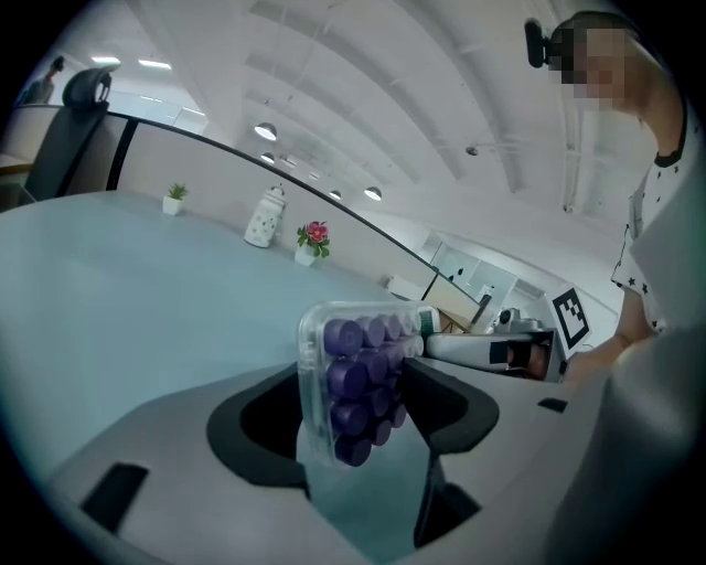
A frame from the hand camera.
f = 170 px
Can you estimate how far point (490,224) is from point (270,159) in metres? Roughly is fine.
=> 6.4
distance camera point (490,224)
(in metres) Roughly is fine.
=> 2.9
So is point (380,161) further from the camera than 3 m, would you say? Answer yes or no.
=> yes
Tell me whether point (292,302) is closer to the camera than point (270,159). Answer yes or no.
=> yes
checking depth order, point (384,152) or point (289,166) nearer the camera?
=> point (384,152)
